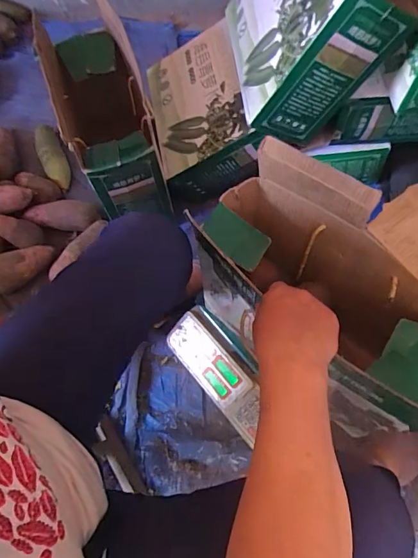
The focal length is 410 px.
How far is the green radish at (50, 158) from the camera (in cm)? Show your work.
Edges: (40, 125), (66, 192)
Physical size ≈ 17.2 cm
Size in pixels = sqrt((66 - 40)^2 + (192 - 125)^2) = 72 px
Depth = focal length * physical size / size in pixels = 410 * 17.2 / 72 = 97.9 cm
